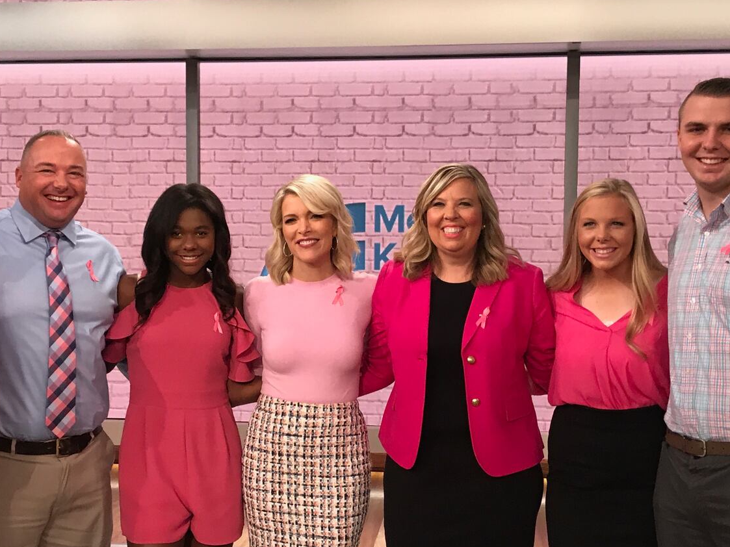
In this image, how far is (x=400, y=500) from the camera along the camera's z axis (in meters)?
2.55

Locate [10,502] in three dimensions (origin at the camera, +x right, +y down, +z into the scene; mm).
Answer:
(-959, 619, 2446)

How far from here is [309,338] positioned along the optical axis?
2589 millimetres

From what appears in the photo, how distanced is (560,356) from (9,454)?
1.51m

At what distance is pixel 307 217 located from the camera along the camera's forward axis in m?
2.61

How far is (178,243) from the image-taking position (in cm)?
259

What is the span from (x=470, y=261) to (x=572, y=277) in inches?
11.1

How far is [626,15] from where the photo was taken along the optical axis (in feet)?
17.8

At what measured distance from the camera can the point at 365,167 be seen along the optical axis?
6104 mm

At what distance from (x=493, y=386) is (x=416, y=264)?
16.0 inches

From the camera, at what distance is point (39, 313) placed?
2.48m

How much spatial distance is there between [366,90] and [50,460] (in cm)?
407

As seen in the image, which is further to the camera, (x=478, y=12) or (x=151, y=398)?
(x=478, y=12)

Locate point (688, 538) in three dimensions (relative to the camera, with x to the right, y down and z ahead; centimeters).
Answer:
(78, 64, 224)

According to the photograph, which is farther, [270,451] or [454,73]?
[454,73]

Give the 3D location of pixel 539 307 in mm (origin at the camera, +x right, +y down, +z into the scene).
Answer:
(480, 94, 2556)

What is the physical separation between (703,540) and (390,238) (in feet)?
13.2

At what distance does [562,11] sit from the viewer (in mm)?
5484

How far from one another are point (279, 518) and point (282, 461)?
0.16 m

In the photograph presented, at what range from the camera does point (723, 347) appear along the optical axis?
7.11 feet

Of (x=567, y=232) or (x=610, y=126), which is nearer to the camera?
(x=567, y=232)
